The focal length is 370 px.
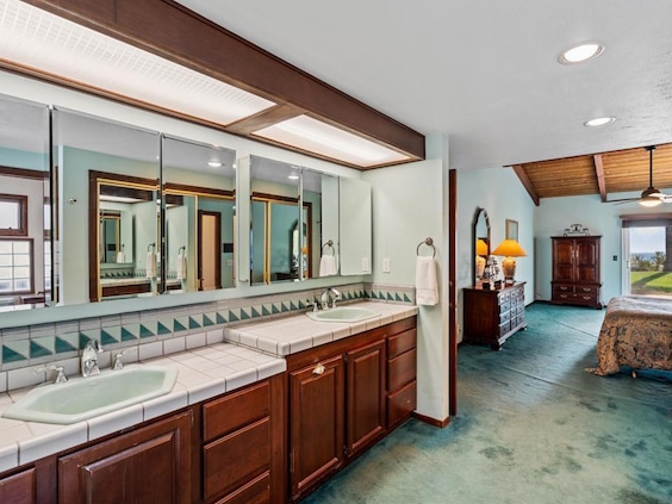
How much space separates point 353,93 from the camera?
2.05 metres

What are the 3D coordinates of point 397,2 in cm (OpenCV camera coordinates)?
(22, -87, 127)

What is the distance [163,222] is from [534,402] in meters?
3.36

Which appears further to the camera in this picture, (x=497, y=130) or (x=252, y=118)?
(x=497, y=130)

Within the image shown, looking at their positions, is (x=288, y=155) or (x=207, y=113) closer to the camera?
(x=207, y=113)

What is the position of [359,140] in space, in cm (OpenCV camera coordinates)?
(17, -81, 263)

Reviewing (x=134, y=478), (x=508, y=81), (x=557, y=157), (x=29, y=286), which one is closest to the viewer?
(x=134, y=478)

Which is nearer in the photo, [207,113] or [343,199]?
[207,113]

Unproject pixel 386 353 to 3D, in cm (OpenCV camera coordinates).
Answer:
(37, 72, 260)

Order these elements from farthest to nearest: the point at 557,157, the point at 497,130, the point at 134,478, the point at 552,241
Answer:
the point at 552,241 → the point at 557,157 → the point at 497,130 → the point at 134,478

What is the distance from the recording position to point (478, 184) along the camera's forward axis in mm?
5640

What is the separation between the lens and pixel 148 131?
1901mm

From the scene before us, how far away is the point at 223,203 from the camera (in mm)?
2238

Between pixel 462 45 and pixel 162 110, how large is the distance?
4.92ft

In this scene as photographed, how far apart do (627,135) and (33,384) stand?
3920 mm

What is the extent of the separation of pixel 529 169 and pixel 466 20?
281 inches

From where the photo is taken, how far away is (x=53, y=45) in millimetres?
1421

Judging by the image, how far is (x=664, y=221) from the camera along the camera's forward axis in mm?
7146

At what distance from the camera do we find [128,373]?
5.51 feet

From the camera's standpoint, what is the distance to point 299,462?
196 centimetres

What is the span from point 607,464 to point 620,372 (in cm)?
217

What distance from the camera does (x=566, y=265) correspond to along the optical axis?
8.11 meters

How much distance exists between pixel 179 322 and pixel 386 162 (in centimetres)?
200
